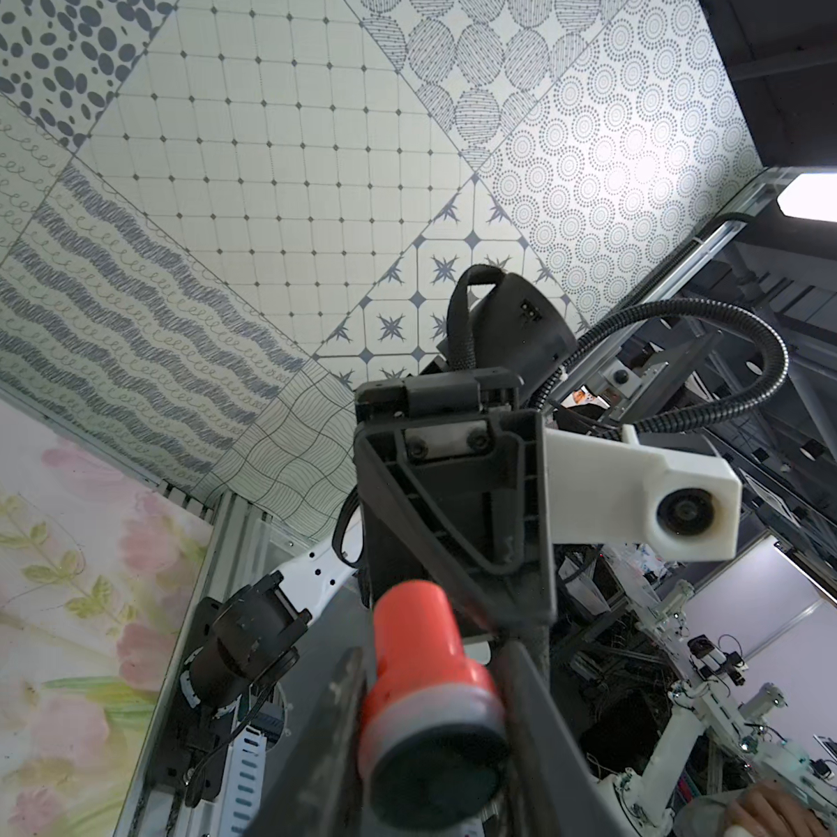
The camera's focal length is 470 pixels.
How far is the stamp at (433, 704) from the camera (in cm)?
8.0
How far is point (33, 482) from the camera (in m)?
0.530
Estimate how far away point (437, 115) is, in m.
0.600
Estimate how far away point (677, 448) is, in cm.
19.4
